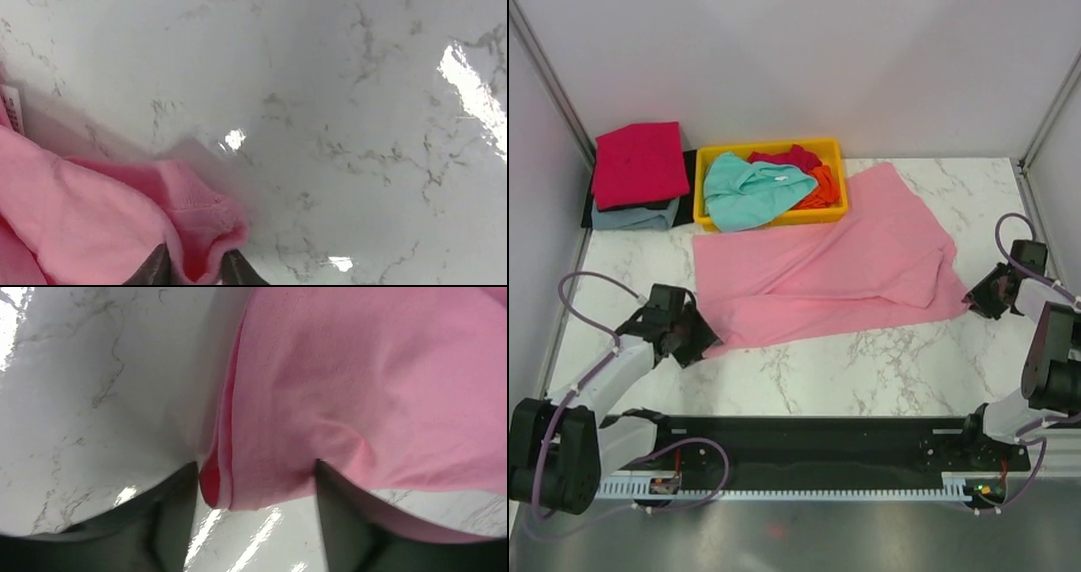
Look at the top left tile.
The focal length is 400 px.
(1) Along the line the hand is pointing, how far ahead of the fingertips does the small white label at (11, 107) lie?
Solution: Looking down the gripper's axis, the fingertips are behind the small white label at (11, 107) by 2.0 inches.
(2) Which side would I find the small white label at (11, 107) on relative to my fingers, left or right?
Solution: The small white label at (11, 107) lies to the gripper's left.
